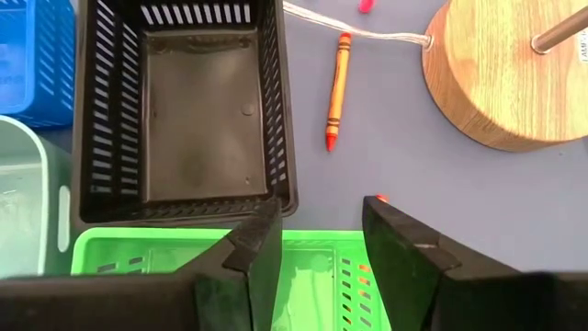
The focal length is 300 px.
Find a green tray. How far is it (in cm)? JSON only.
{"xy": [327, 300], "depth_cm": 19.8}
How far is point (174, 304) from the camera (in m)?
0.035
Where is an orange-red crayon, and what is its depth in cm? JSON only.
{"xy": [335, 109], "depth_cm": 21.7}
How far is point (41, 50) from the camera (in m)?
0.163
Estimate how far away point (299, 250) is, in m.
0.201
